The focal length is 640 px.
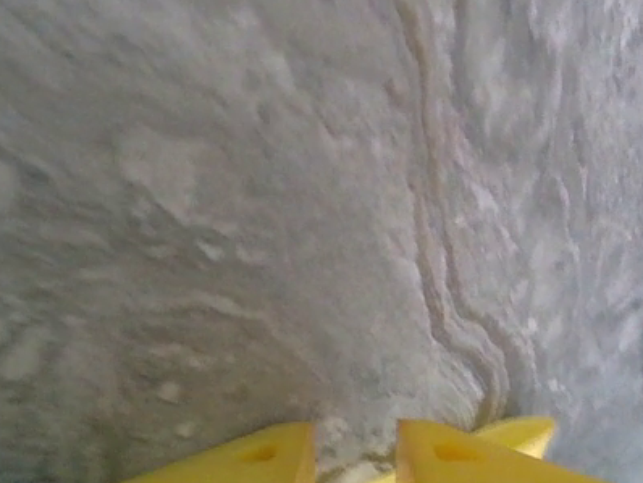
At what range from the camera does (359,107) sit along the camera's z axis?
7.8 centimetres

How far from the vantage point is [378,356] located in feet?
0.33

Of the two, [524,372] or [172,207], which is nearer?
[172,207]

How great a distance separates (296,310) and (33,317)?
1.34 inches

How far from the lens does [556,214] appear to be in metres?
0.13

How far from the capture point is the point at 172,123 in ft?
0.20

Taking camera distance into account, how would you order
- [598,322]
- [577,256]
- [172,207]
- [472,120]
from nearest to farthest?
[172,207] → [472,120] → [577,256] → [598,322]

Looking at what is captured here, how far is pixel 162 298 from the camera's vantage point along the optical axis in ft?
0.22

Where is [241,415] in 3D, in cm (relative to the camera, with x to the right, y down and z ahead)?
(-1.0, 2.3, 8.3)

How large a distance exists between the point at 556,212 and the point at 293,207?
7.4 cm

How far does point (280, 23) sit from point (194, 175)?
18mm

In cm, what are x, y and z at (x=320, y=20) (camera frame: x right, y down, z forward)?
(0.0, -2.4, 6.8)

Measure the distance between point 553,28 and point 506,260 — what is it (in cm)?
4.3

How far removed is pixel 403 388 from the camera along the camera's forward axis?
0.363 ft

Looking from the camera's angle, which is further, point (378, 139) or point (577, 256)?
point (577, 256)

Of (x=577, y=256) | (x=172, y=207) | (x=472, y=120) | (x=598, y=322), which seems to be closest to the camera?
(x=172, y=207)

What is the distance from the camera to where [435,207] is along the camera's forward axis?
97 millimetres

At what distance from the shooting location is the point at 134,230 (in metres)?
0.06

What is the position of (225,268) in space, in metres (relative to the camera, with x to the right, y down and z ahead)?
(-0.011, 0.003, 0.073)

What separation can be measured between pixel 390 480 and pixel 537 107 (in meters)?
0.07

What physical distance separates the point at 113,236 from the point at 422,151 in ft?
0.15

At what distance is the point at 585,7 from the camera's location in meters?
0.11
